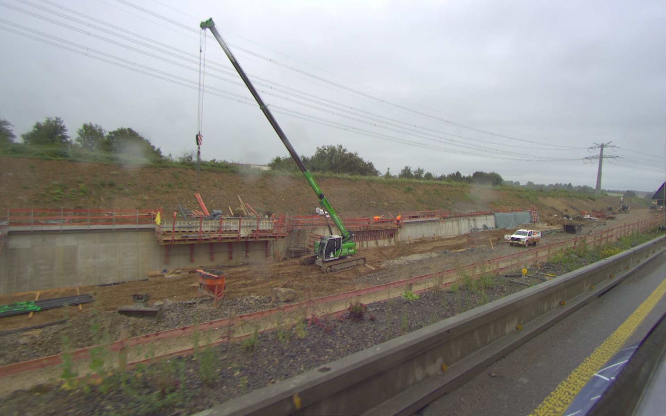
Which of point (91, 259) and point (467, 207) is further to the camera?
point (467, 207)

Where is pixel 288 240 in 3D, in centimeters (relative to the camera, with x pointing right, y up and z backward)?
(-417, -373, -3618)

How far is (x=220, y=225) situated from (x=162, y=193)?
966cm

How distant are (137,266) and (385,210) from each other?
33.2 meters

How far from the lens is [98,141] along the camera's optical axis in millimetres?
55932

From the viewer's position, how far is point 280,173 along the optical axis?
4759cm

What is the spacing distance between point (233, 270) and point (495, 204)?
2526 inches

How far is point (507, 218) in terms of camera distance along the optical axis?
69759 mm

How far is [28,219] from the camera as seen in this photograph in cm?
2563

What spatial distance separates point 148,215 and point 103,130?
1935 inches

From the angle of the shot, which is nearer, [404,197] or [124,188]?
[124,188]

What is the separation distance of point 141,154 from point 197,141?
1123 inches

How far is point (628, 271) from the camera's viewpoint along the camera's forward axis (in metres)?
7.17

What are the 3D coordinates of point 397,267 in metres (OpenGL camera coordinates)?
(5.80, -5.13, -29.12)

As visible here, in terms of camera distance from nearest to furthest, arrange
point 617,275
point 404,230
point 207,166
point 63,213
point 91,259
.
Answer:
point 617,275
point 91,259
point 63,213
point 207,166
point 404,230

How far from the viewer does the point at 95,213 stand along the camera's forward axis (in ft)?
94.4

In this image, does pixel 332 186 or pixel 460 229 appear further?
pixel 460 229

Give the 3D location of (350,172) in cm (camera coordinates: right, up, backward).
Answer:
(443, 613, -6942)

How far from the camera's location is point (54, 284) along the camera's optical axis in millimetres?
24306

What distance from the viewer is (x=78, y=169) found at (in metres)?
33.2

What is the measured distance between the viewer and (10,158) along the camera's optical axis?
30903 millimetres

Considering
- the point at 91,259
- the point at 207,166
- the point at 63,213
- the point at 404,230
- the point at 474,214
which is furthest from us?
the point at 474,214

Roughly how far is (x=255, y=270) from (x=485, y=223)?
166 feet
